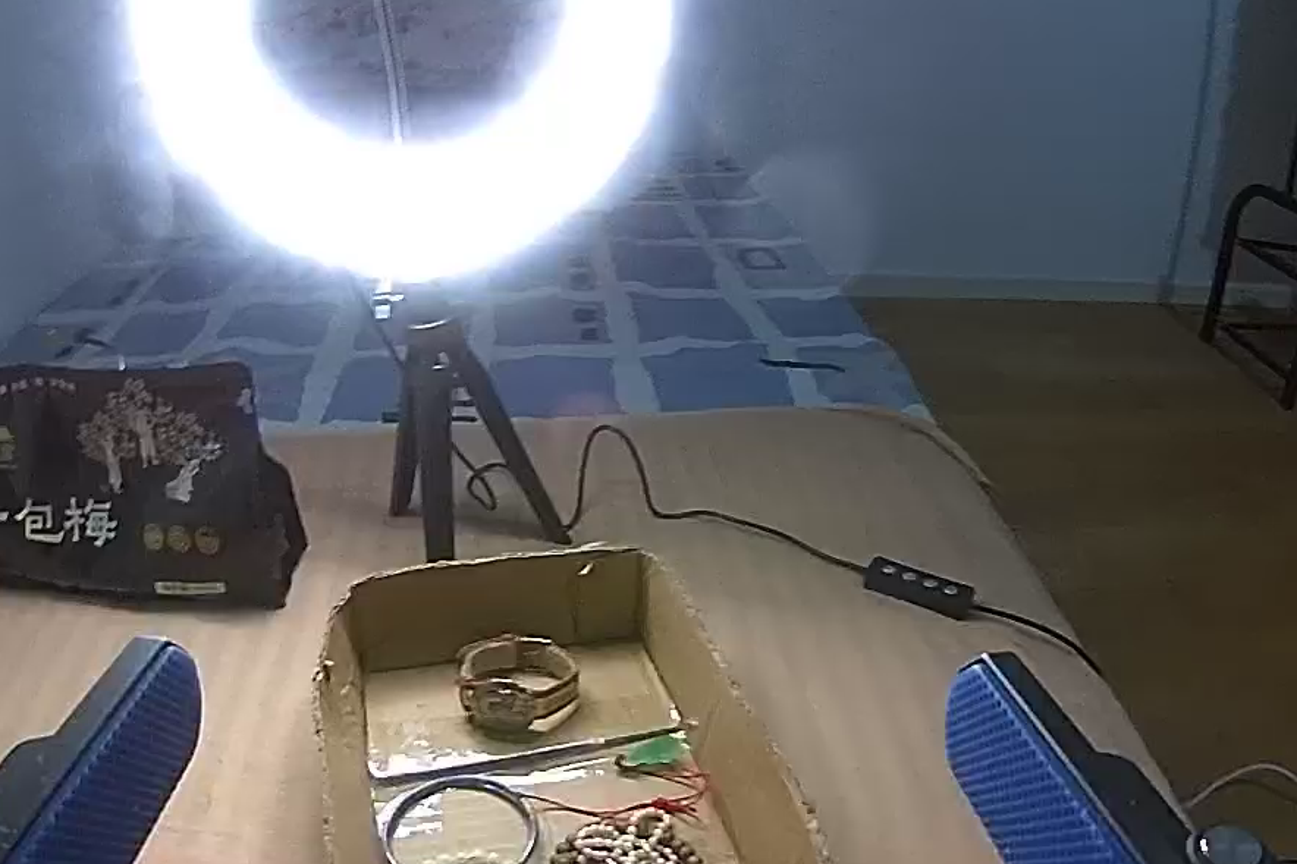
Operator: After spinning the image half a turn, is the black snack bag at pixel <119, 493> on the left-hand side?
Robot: No
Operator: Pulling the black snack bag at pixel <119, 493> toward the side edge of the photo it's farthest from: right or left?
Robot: Right
